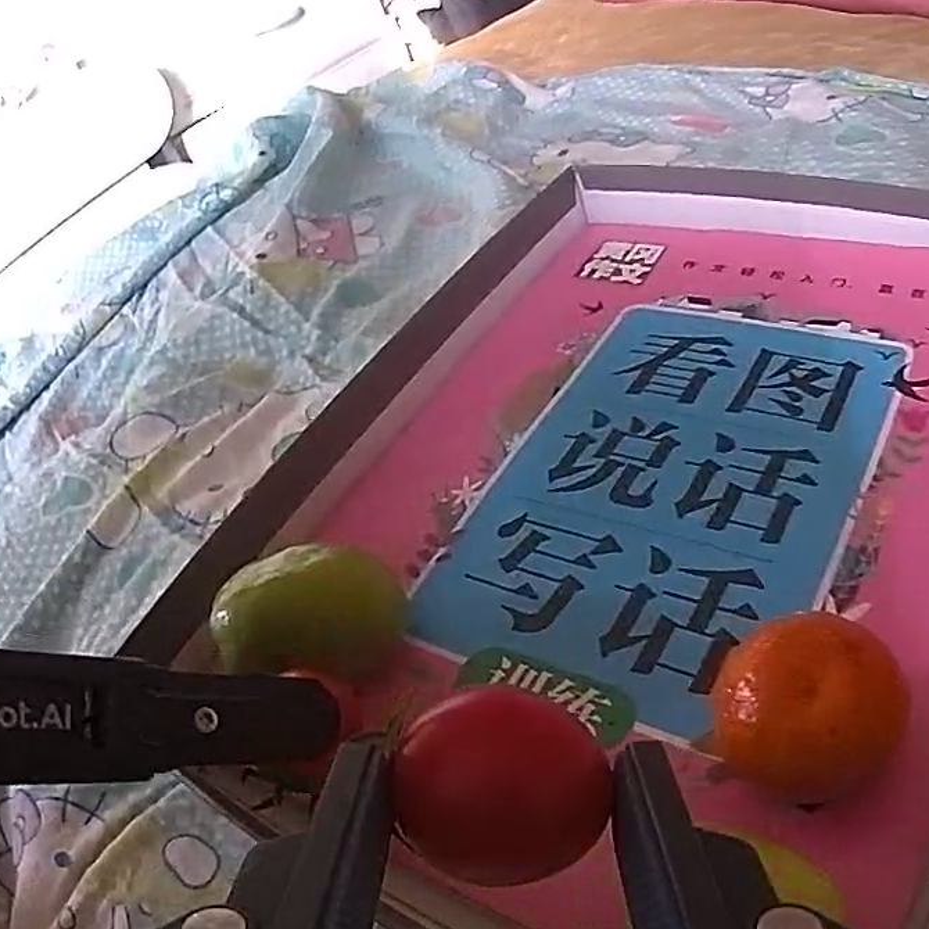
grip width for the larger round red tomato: 30 mm
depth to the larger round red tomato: 110 mm
